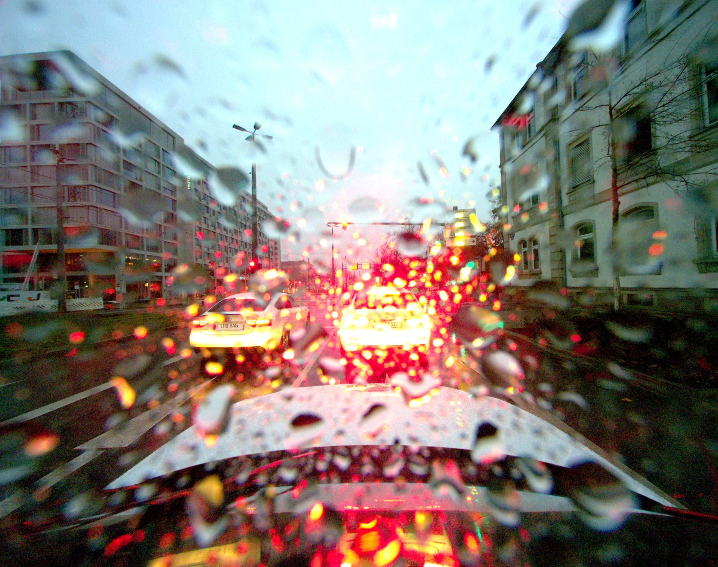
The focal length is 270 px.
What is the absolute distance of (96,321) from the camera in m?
14.1

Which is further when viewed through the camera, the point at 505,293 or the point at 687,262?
the point at 505,293

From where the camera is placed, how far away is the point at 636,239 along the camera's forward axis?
10.00 m

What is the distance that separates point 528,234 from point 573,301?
15.8ft

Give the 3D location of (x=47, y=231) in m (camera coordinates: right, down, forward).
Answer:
(-47.47, -7.42, 40.24)

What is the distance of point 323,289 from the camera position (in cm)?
4491

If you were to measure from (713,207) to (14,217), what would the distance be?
70.9 metres

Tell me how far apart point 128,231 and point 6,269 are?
808 inches

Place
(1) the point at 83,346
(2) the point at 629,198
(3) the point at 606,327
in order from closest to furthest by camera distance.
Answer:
(3) the point at 606,327 < (1) the point at 83,346 < (2) the point at 629,198

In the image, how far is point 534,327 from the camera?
728cm

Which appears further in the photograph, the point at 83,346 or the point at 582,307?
the point at 582,307

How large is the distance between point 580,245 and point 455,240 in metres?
5.92

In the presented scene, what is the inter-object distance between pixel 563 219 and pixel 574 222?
60cm

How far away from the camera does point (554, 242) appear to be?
13.5 meters

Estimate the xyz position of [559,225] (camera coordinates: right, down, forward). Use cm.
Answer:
(961, -274, 1317)

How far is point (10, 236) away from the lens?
4047 cm

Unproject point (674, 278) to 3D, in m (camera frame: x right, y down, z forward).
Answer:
(9.79, -0.10, 8.47)

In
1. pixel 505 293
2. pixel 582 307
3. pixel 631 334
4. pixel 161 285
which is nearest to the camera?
pixel 631 334

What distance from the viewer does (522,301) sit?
54.3 ft

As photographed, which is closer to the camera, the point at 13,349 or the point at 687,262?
the point at 13,349

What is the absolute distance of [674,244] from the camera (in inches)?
331

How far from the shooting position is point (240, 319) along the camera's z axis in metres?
5.21

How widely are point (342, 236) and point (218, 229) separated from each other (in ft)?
106
